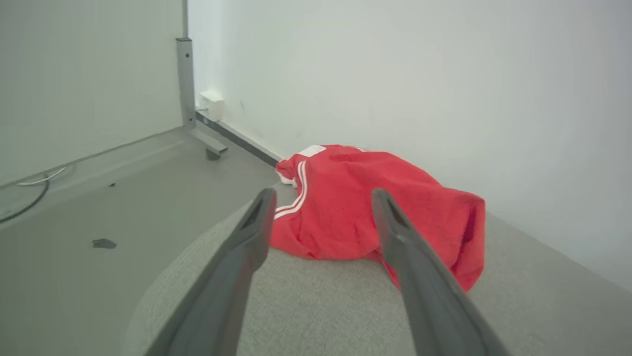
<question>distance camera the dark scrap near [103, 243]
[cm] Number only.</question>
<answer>53.2</answer>
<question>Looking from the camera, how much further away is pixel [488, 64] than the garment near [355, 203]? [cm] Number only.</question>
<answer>20.2</answer>
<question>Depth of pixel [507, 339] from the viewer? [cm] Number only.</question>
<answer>24.1</answer>
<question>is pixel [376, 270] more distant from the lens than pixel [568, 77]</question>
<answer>No</answer>
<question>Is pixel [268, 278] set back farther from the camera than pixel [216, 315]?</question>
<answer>Yes</answer>
